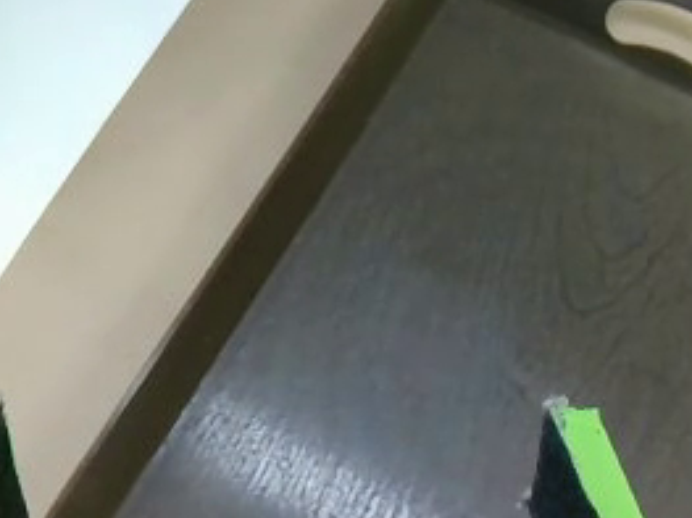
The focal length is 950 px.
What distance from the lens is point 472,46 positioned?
1.574 feet

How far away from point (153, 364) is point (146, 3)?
21.4cm

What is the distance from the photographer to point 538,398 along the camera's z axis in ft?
1.393

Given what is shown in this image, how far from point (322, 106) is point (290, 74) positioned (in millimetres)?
50

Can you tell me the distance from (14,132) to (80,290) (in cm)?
10.2

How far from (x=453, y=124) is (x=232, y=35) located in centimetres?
13.2

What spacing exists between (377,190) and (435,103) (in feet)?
0.180

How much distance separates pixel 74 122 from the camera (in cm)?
49.4

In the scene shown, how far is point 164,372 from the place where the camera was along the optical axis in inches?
16.73

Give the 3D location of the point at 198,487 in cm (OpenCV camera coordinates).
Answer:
(-6.6, 10.6, 42.6)

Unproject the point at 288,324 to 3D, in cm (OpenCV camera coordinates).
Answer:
(-2.7, 3.1, 44.5)

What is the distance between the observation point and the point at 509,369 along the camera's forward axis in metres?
0.430

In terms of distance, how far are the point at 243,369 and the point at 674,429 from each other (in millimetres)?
201

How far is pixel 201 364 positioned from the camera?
0.438 m

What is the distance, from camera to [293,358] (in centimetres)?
44.0

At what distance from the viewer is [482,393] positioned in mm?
428

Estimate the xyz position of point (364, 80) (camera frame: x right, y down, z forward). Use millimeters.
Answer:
(10, -88, 464)

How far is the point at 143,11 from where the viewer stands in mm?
512
